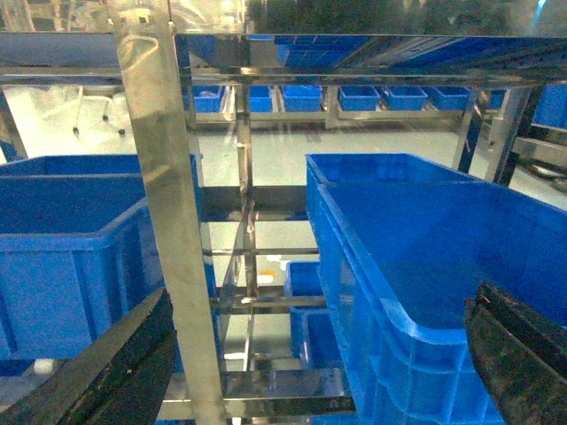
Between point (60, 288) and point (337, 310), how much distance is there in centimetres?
34.5

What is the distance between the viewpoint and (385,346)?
29.0 centimetres

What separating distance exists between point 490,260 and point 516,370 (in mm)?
652

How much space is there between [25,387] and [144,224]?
0.776 ft

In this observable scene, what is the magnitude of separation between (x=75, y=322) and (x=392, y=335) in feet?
1.224

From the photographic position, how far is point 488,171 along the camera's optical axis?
106.6 centimetres

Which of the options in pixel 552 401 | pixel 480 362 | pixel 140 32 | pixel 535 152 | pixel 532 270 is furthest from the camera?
pixel 535 152

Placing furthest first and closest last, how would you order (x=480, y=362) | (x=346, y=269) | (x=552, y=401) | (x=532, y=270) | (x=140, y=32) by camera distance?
(x=532, y=270)
(x=346, y=269)
(x=140, y=32)
(x=480, y=362)
(x=552, y=401)

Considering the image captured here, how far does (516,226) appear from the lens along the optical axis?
58.5 centimetres

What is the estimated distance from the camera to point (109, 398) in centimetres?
7.4

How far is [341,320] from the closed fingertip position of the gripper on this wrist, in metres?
0.389

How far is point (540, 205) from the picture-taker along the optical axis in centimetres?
53.6

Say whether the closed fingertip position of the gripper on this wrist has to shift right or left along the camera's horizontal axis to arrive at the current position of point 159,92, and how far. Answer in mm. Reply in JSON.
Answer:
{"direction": "left", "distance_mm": 95}

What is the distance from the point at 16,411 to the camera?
6.4cm

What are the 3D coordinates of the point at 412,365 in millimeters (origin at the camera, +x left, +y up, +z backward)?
(-84, -101, -248)

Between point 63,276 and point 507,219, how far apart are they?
66.4cm

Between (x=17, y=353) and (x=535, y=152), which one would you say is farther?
(x=535, y=152)

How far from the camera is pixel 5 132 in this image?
963 mm

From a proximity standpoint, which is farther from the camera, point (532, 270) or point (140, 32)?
point (532, 270)

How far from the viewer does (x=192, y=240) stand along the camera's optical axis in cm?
28.9

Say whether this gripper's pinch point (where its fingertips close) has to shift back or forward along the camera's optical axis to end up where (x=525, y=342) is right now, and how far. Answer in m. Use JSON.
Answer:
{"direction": "back", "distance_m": 0.022}

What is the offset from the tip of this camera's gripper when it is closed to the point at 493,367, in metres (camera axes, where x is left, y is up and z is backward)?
(-0.042, -0.014, 0.011)

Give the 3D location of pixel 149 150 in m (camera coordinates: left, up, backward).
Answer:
(0.100, 0.049, -0.252)

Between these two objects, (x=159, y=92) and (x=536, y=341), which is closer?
(x=536, y=341)

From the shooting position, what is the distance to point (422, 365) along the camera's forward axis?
0.247 metres

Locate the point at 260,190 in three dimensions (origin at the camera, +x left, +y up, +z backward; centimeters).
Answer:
(10.0, 9.5, -113.1)

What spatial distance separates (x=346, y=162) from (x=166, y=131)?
886 mm
